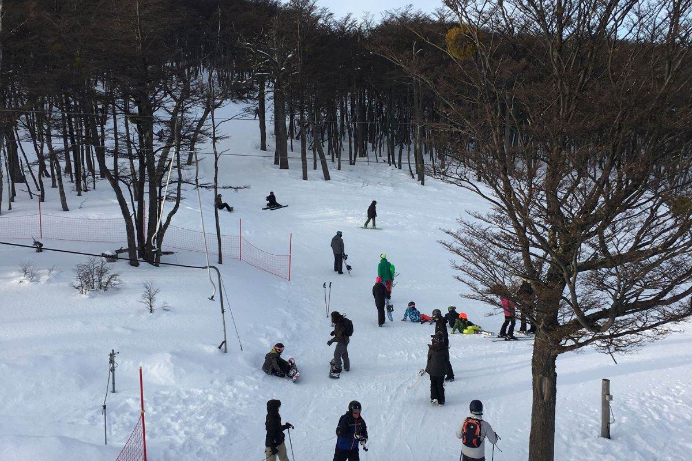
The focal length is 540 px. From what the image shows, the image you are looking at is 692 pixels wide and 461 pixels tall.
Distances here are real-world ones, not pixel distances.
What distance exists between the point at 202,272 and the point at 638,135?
1272 centimetres

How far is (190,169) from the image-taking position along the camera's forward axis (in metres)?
36.3

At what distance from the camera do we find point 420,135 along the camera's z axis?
133 ft

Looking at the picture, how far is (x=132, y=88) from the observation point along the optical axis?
14.9 meters

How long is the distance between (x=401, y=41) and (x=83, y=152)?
22.0 meters

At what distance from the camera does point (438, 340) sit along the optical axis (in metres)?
10.0

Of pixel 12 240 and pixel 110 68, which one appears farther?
pixel 12 240

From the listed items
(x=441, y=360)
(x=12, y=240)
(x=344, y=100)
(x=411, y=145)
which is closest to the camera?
(x=441, y=360)

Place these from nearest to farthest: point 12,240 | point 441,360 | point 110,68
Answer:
point 441,360, point 110,68, point 12,240

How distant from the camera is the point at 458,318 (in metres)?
14.8

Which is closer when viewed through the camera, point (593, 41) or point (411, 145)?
point (593, 41)

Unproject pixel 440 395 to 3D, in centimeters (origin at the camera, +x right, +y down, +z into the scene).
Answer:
(179, 312, 1016)

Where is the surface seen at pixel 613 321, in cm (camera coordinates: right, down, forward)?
(324, 111, 649)

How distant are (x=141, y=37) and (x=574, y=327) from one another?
14328mm

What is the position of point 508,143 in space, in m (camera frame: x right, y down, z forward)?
(2.26, -1.22, 7.47)

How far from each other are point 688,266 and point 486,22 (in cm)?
421

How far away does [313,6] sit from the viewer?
3541 cm

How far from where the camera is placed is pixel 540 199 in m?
6.92

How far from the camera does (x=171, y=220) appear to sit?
23.2 metres

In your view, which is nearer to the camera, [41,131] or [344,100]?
[41,131]

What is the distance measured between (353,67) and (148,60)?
2774 centimetres

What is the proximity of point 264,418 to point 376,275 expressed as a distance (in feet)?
34.3

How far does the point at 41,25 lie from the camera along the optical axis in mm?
20344
